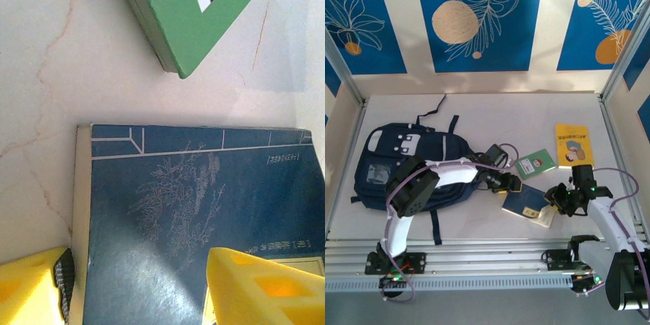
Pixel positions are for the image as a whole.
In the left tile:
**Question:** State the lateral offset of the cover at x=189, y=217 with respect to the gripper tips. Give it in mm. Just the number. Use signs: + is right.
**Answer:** 22

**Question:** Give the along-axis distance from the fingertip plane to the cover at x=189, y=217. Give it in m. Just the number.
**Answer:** 0.027

